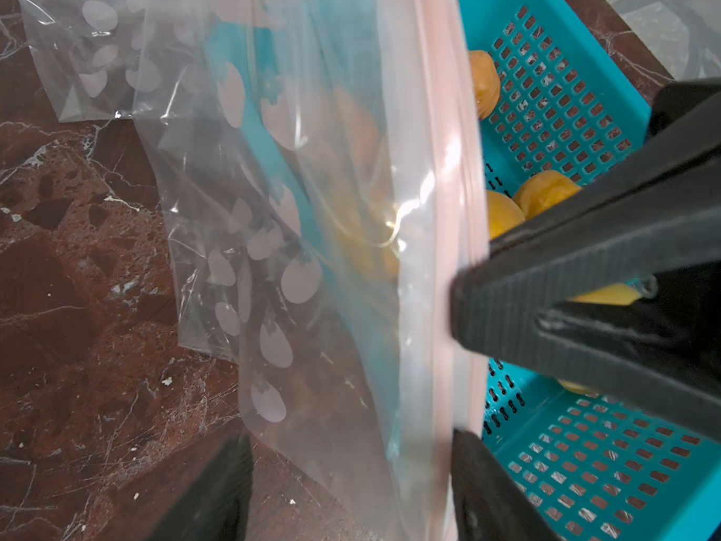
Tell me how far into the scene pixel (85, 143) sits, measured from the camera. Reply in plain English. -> The camera is 27 cm from pixel (85, 143).
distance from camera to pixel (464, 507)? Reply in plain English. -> Its depth is about 9 cm.
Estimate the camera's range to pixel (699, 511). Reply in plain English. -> 19 cm from the camera.
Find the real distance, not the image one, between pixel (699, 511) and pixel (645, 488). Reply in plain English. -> roughly 2 cm
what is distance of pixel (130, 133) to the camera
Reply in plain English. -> Estimated at 28 cm.
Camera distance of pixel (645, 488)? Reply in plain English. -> About 20 cm.
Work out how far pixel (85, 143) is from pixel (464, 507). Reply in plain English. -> approx 34 cm
